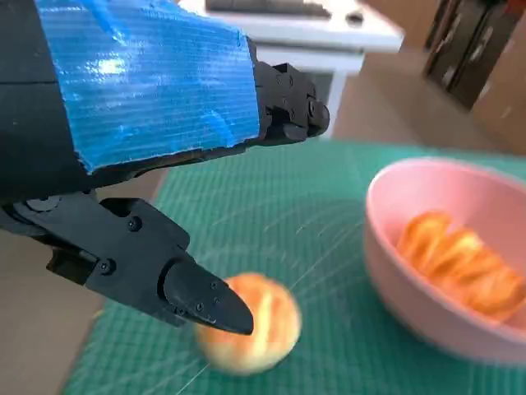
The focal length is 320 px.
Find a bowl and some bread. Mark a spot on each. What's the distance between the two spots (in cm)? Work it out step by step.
Bowl: at (485, 201), depth ≈ 32.9 cm
Bread: at (238, 354), depth ≈ 21.7 cm
Gap in the image plane ≈ 26.6 cm
Depth gap = 32.9 - 21.7 = 11.2 cm
Total distance = √(gap in the image plane² + depth gap²) = √(26.6² + 11.2²) = 28.9 cm
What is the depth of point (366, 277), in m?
0.322
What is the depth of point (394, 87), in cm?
267.0
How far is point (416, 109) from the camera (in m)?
2.347
